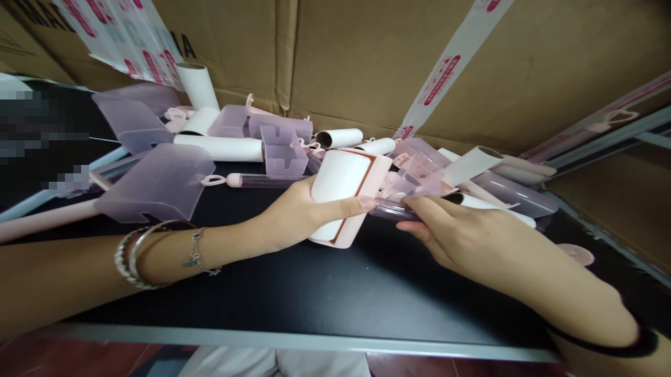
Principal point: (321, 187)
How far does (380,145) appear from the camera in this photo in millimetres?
314

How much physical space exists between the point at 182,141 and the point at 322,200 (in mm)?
204

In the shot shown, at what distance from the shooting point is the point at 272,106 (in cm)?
32.4

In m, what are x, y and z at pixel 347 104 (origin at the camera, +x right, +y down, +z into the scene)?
(0.050, -0.208, 0.314)

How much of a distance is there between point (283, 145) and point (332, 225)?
0.220 m

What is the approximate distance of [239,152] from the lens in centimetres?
23.0

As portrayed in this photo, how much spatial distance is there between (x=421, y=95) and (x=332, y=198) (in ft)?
1.035

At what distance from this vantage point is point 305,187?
0.151 metres

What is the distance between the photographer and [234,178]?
0.651 feet

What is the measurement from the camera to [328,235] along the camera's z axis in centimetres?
15.5

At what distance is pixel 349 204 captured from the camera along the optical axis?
0.417 feet

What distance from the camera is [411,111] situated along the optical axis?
0.316 metres

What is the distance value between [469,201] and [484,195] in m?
0.085

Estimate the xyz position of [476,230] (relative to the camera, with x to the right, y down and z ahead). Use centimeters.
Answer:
(10.6, 3.9, 11.5)

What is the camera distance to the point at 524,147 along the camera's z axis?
370 millimetres

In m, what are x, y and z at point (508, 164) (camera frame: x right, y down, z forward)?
(0.408, -0.066, 0.364)
